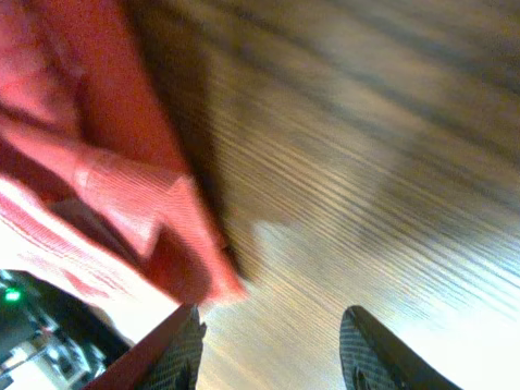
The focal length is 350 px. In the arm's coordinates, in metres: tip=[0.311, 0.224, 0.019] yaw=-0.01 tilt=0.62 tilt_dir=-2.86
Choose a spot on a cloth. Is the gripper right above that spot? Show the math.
Cloth: at (17, 177)
Spot straight below the gripper: (322, 256)
Offset right in the image ≈ -0.100 m
Offset up in the image ≈ 0.017 m
Image right, in the arm's axes = (cos(yaw), sin(yaw)) = (cos(-0.01), sin(-0.01)) = (1.000, -0.010)
Image up, in the arm's axes = (-sin(yaw), cos(yaw)) = (0.010, 1.000)
Move = offset right × image right + offset up × image up = -0.100 × (1.000, -0.010) + 0.017 × (0.010, 1.000) = (-0.100, 0.018) m
Target = tip + move = (0.311, 0.224) + (-0.100, 0.018) = (0.211, 0.242) m
Distance to move = √((-0.100)² + 0.018²) = 0.102 m
Lined up (within 0.02 m)? 0.102 ≥ 0.02, so no
